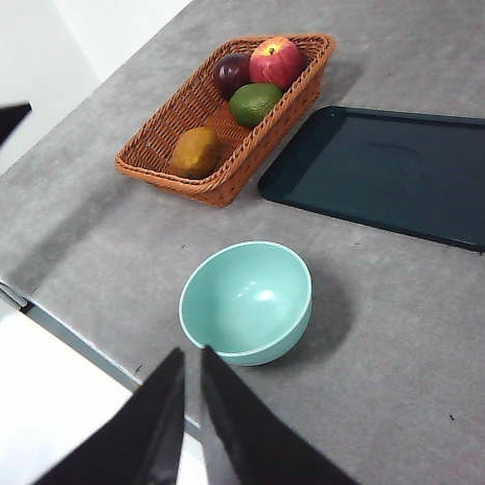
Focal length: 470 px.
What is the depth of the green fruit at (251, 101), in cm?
58.3
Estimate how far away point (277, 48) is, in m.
0.606
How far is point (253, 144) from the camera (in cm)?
53.7
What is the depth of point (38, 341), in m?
0.558
